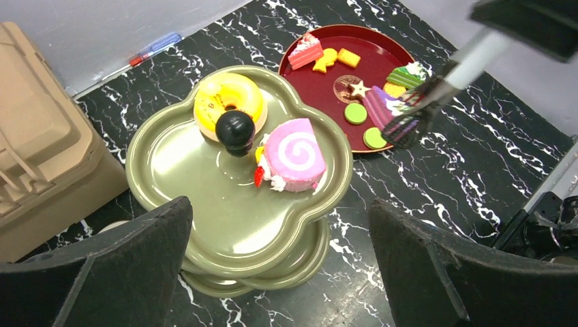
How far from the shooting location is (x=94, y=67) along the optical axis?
56.6cm

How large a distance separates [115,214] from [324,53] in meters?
0.498

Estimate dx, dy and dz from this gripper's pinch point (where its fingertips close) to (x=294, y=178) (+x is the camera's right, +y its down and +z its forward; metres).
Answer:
(0.012, -0.007, 0.094)

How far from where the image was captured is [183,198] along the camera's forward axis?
0.468 ft

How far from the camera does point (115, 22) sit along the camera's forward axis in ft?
1.744

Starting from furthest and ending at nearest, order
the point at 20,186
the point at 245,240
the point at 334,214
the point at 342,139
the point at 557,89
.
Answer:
the point at 557,89, the point at 334,214, the point at 20,186, the point at 342,139, the point at 245,240

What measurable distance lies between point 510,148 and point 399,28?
35.5 cm

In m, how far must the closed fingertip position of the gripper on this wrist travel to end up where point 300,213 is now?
0.109

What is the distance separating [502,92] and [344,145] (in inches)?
22.55

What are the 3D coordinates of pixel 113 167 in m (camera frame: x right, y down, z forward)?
(-0.250, 0.002, 0.430)

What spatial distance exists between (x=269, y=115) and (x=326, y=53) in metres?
0.381

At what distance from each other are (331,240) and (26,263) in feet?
1.549

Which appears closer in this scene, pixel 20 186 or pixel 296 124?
pixel 296 124

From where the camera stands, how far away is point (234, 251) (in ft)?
0.820

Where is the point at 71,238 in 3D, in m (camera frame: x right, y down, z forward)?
(-0.342, 0.117, 0.470)

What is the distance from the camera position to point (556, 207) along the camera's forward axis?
1.760 ft

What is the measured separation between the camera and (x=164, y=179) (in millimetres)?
265

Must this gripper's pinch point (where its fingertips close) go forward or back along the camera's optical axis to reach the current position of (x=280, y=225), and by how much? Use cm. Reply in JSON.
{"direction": "forward", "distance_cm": 10.9}

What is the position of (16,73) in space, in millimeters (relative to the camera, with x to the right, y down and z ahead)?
(-302, -105, 328)

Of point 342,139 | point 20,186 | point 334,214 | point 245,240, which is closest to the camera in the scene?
point 245,240

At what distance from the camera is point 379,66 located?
634mm

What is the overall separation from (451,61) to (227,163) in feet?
0.805

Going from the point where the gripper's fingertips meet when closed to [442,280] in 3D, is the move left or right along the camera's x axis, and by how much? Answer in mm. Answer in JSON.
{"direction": "right", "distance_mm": 46}

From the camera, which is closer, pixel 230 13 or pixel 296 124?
pixel 296 124

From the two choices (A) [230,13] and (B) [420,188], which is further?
(A) [230,13]

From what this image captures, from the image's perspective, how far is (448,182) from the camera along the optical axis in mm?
554

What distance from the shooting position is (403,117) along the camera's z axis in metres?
0.350
